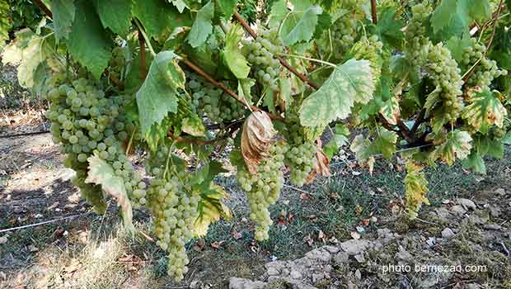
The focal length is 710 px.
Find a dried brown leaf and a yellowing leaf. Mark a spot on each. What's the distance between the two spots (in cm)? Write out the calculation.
Dried brown leaf: pixel (256, 139), depth ≈ 115.1 cm
Yellowing leaf: pixel (110, 186), depth ≈ 104.7 cm
Gap across the image ≈ 22.6 cm
Depth gap = 115.1 - 104.7 = 10.4 cm
Straight-line distance = sqrt(gap across the image^2 + depth gap^2) = sqrt(22.6^2 + 10.4^2) = 24.9 cm
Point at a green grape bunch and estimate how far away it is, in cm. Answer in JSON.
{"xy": [89, 131], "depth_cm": 107.1}
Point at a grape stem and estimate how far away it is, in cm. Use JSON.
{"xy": [226, 88], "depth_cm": 115.8}
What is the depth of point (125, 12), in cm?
98.3
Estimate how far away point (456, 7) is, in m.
1.309
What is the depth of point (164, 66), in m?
0.995
